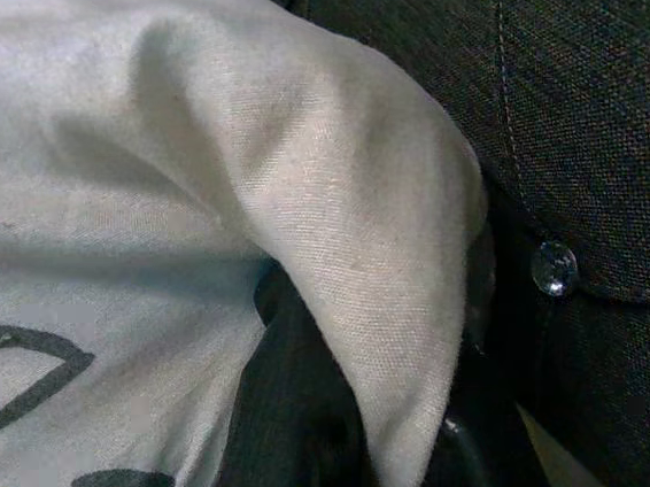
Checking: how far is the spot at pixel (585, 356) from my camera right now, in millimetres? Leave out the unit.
132
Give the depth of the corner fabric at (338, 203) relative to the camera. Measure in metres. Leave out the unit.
0.061
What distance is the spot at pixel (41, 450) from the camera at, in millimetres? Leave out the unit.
79
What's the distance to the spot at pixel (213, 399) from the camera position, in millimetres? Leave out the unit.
87
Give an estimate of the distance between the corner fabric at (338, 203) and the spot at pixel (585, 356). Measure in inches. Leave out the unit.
4.2
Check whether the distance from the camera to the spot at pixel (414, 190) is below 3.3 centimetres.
no
